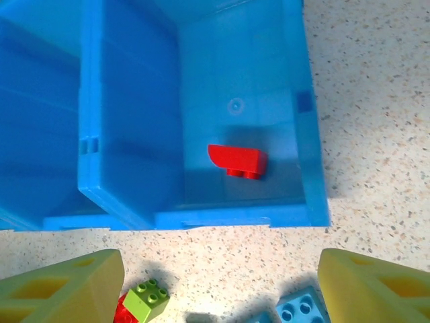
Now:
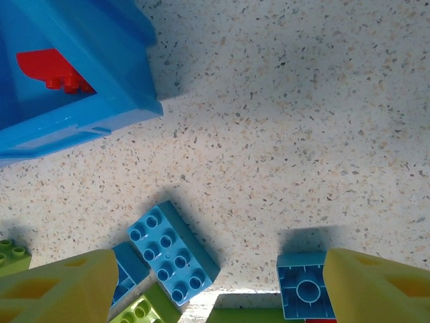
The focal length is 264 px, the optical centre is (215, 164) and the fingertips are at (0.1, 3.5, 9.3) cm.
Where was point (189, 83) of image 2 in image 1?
[347, 190]
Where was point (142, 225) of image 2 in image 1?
[292, 307]
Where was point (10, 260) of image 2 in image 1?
[158, 300]
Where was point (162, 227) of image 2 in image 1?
[313, 315]
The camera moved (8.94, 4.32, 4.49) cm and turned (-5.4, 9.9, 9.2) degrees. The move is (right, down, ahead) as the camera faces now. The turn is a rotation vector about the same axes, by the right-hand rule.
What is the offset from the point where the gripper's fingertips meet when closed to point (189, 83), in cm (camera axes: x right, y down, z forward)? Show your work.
In image 1: (347, 190)
Lens distortion: small
Corrected for the turn = (347, 190) rotated by (5.4, -9.9, -9.2) degrees = (294, 148)
Shift in x = 294 - 189 = 105 px
Pixels from centre = 294 - 215 = 79 px
Depth = (focal length × move right - pixels from centre × move ahead) / shift = (264 × 8.94 - 79 × 4.49) / 105 = (2360.16 - 354.71) / 105 = 2005.45 / 105 = 19.1 cm
Right of the camera = (x - centre x) × depth / focal length = (189 - 215) × 19.1 / 264 = -1.9 cm
Down from the camera = (y - centre y) × depth / focal length = (83 - 164) × 19.1 / 264 = -5.9 cm
From the fingertips = (right, down, depth) - fingertips = (-1.9, -5.9, 19.1) - (0.1, 3.5, 9.3) = (-2.0, -9.4, 9.8) cm
If I closed now, would that point be between the fingertips? no
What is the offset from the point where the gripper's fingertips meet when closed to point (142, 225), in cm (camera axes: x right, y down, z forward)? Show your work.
In image 1: (292, 307)
Lens distortion: small
Corrected for the turn = (292, 307) rotated by (5.4, -9.9, -9.2) degrees = (260, 262)
Shift in x = 260 - 142 = 118 px
Pixels from centre = 260 - 215 = 45 px
Depth = (focal length × move right - pixels from centre × move ahead) / shift = (264 × 8.94 - 45 × 4.49) / 118 = (2360.16 - 202.05) / 118 = 2158.11 / 118 = 18.3 cm
Right of the camera = (x - centre x) × depth / focal length = (142 - 215) × 18.3 / 264 = -5.1 cm
Down from the camera = (y - centre y) × depth / focal length = (225 - 164) × 18.3 / 264 = 4.2 cm
From the fingertips = (right, down, depth) - fingertips = (-5.1, 4.2, 18.3) - (0.1, 3.5, 9.3) = (-5.2, 0.7, 9.0) cm
If I closed now, would that point be between the fingertips? no
